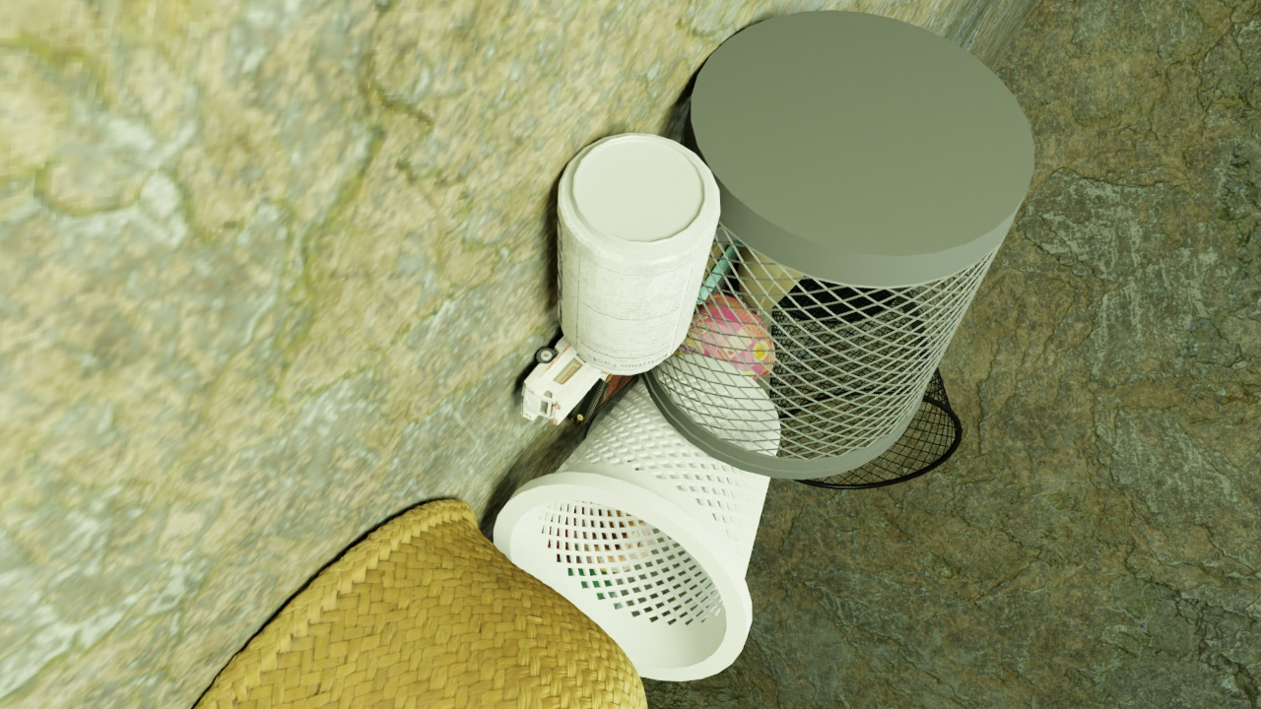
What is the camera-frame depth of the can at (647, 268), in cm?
48.3
